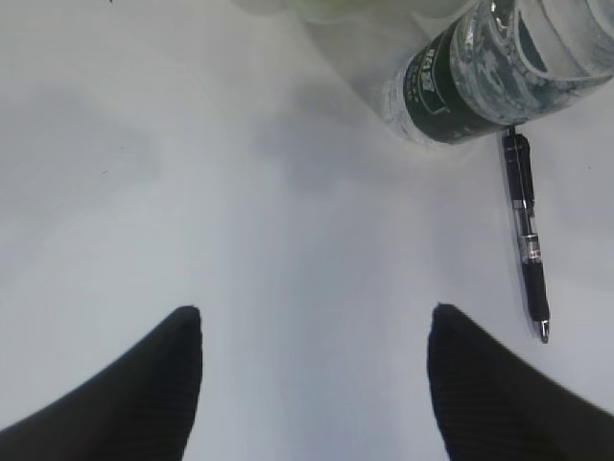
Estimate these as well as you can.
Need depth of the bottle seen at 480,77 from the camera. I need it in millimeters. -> about 193 millimeters
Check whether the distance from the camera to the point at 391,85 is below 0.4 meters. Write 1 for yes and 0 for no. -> 1
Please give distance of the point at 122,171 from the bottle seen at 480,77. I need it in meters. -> about 0.191 meters
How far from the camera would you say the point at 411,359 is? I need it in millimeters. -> about 297 millimeters
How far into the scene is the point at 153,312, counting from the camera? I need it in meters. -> about 0.267 meters
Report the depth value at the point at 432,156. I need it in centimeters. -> about 30.4 centimeters
